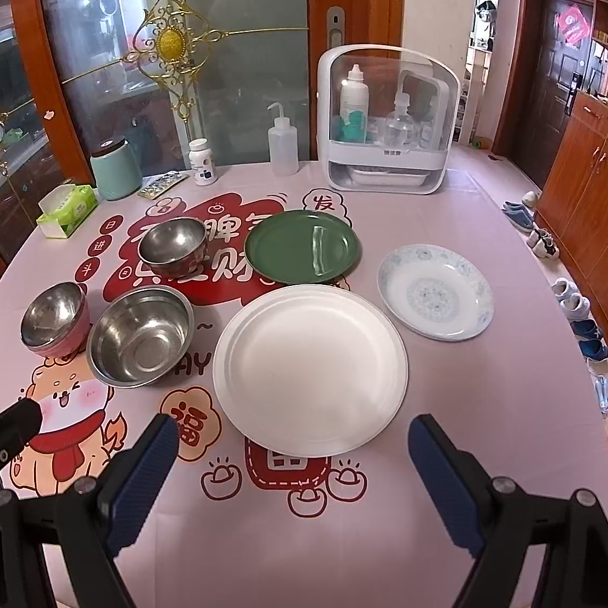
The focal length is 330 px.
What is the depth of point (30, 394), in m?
0.368
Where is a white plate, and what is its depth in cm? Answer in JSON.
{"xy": [308, 366], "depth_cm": 38.9}
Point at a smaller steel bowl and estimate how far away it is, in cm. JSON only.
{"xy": [172, 248], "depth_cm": 48.1}
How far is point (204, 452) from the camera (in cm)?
33.1
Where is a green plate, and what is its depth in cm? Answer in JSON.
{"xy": [293, 248], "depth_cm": 50.2}
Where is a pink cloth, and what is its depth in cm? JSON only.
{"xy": [258, 551], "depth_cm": 26.8}
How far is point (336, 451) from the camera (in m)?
0.312
